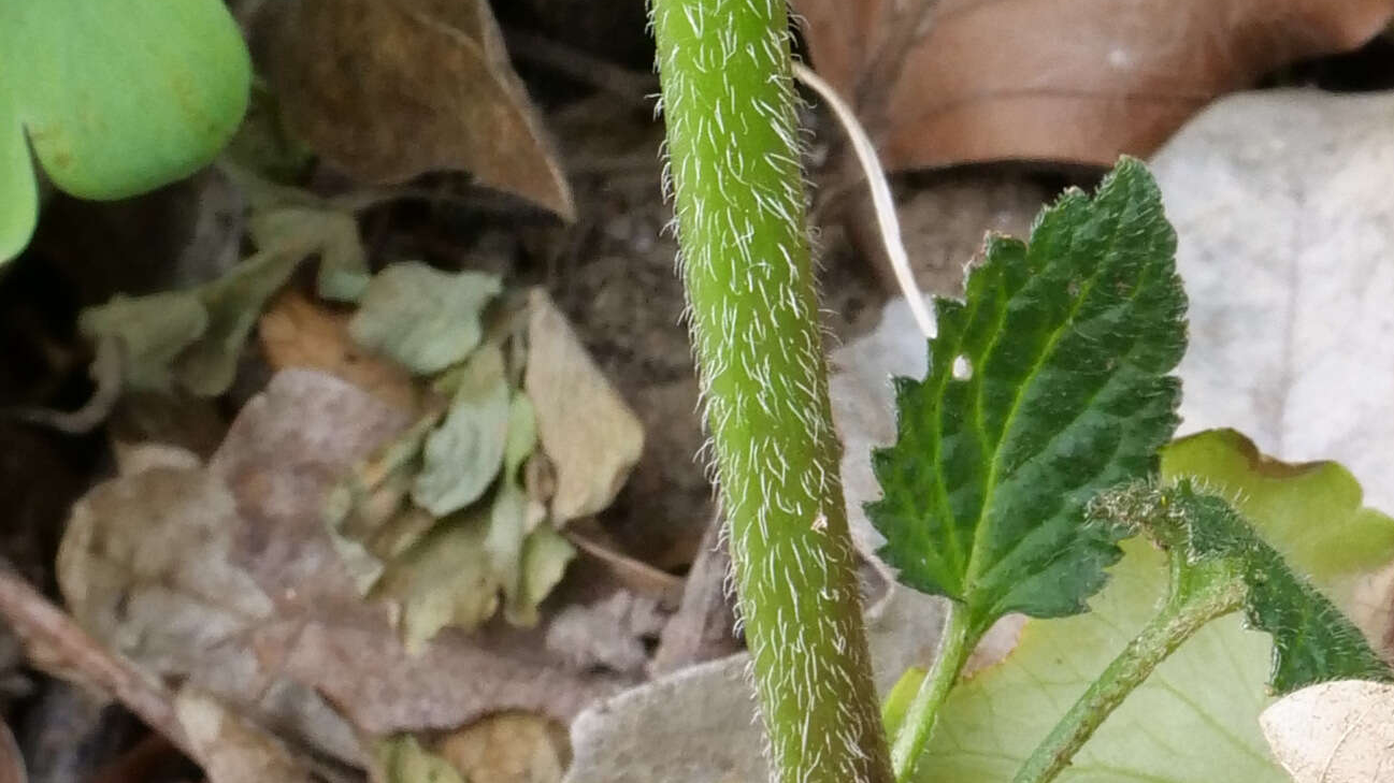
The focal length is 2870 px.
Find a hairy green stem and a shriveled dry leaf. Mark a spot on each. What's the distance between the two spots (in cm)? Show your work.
Hairy green stem: pixel (1050, 767), depth ≈ 14.1 cm
Shriveled dry leaf: pixel (299, 599), depth ≈ 19.1 cm
Gap in the image plane ≈ 4.6 cm
Depth gap = 19.1 − 14.1 = 5.0 cm
Total distance = √(gap in the image plane² + depth gap²) = √(4.6² + 5.0²) = 6.8 cm
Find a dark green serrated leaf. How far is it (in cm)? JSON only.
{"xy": [1037, 407], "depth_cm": 14.3}
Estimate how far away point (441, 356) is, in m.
0.194
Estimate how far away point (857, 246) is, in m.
0.197
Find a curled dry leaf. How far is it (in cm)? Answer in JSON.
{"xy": [407, 43], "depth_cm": 19.6}
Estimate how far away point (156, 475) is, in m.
0.195
